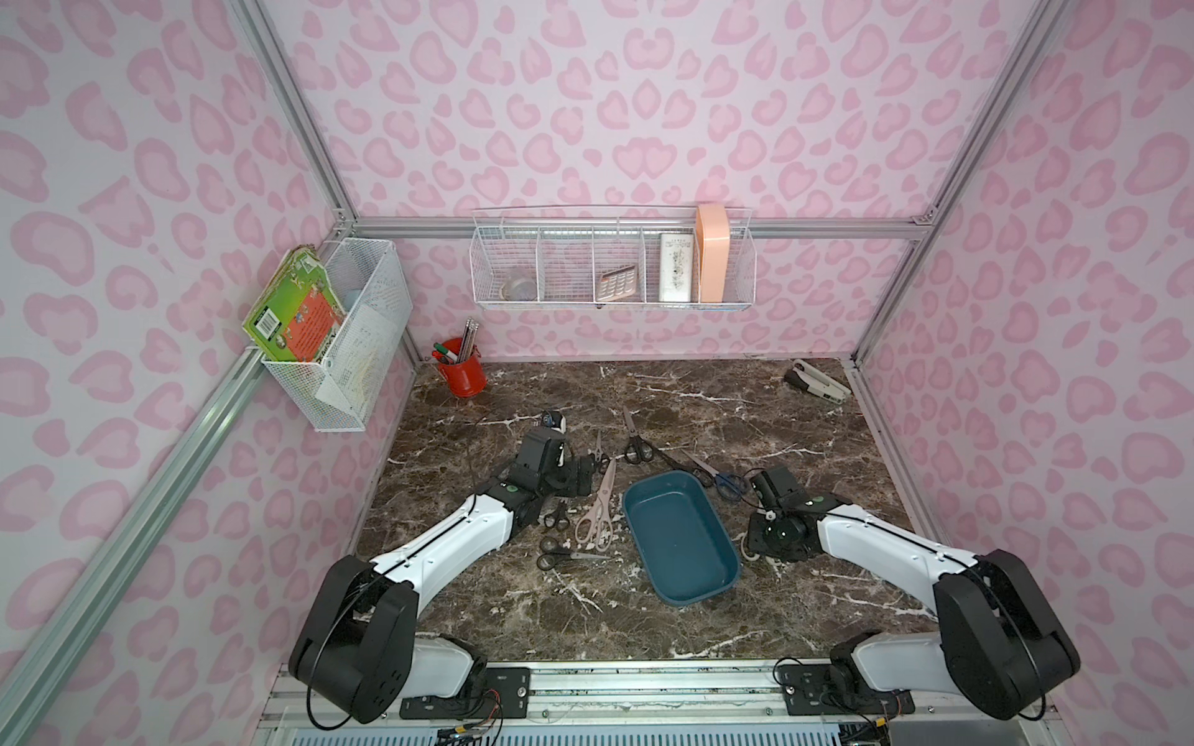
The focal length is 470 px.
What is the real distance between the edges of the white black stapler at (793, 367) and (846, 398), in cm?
14.3
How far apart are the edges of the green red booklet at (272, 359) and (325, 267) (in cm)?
18.3
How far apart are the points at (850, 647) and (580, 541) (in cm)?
48.2
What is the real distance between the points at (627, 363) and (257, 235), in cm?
79.8
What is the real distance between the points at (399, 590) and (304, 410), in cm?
49.0
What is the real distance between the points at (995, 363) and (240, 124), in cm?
132.0
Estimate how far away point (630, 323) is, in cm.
118.9
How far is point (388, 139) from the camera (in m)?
0.857
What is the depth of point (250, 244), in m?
0.728
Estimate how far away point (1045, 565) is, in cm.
75.5
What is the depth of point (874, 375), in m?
1.233
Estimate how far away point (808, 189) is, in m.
0.936
